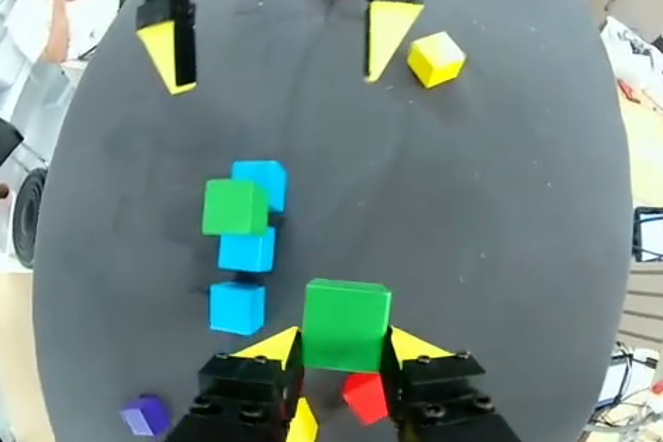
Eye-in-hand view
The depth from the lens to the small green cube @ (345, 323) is 10 cm.
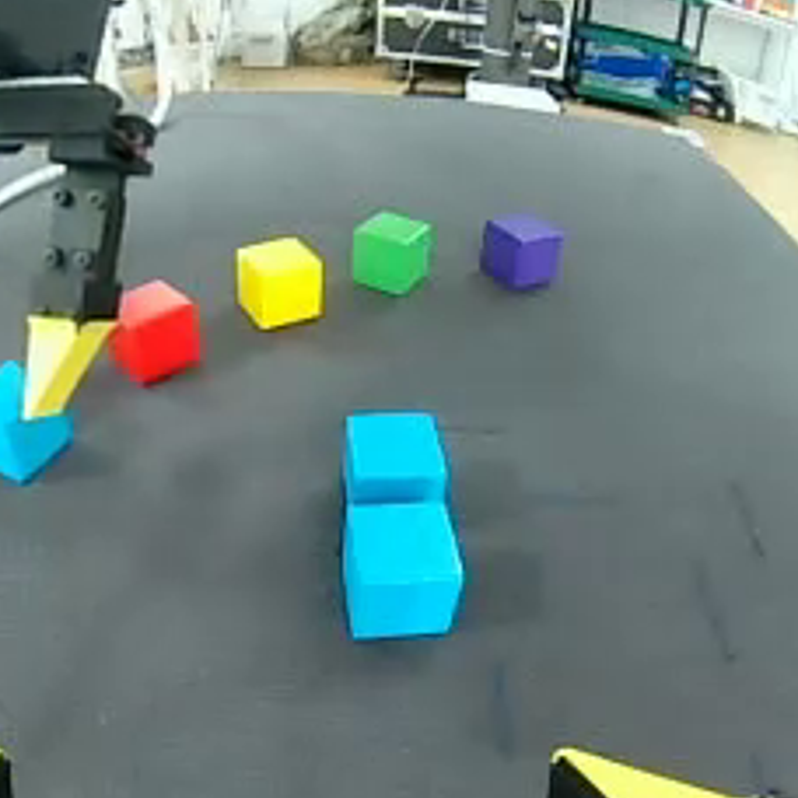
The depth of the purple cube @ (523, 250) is 36 cm.
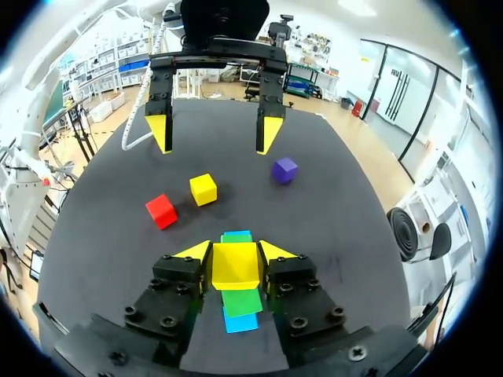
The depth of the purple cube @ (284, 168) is 27 cm.
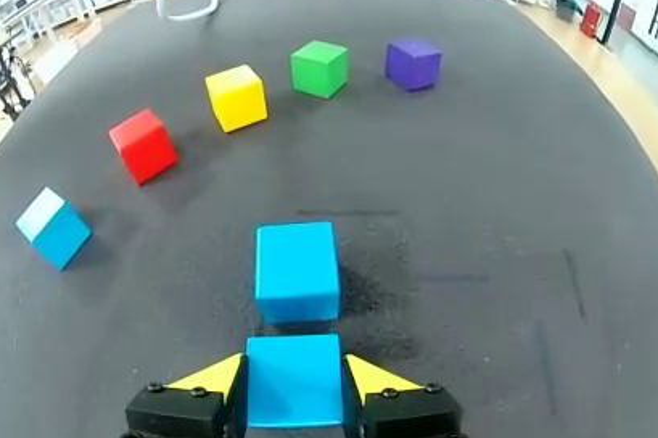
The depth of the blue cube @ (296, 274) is 12 cm.
